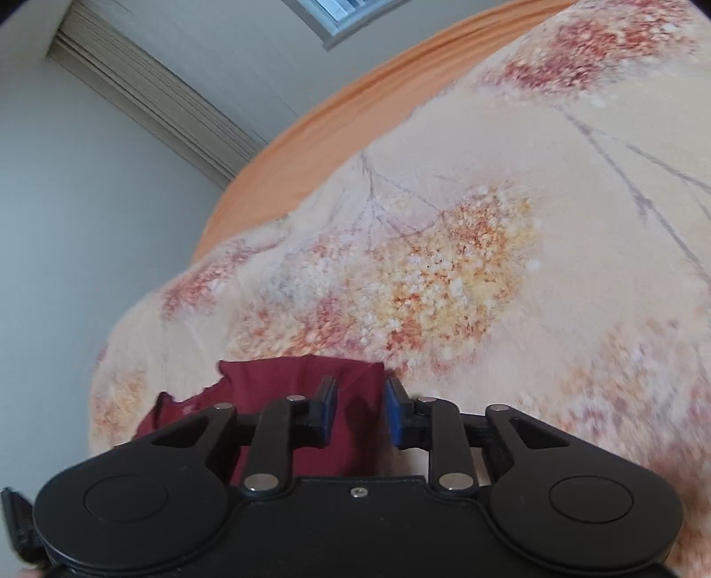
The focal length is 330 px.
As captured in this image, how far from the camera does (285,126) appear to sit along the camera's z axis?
2040mm

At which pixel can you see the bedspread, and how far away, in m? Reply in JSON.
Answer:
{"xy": [489, 266], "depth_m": 0.192}

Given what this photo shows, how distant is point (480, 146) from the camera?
231 millimetres

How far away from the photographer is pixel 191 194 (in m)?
2.057

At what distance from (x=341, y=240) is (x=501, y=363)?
6.71 inches

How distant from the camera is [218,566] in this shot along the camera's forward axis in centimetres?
3.4

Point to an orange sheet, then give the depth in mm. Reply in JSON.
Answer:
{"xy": [355, 119], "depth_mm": 708}

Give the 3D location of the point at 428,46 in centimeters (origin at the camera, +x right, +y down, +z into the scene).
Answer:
(18.7, -72.1, 69.7)

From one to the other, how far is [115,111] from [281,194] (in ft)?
7.005

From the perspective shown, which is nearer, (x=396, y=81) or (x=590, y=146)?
(x=590, y=146)

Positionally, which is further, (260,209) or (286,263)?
(260,209)

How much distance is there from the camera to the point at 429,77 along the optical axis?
1.968 ft

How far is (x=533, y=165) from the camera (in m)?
0.190

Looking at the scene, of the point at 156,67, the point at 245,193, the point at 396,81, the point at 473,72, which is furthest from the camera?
the point at 156,67

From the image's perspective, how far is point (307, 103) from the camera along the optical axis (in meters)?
1.930

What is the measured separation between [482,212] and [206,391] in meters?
0.292

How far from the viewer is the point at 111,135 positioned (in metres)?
1.554

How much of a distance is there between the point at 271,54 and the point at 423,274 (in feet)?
7.303

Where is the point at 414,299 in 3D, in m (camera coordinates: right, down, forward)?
(0.035, -0.004, 0.215)
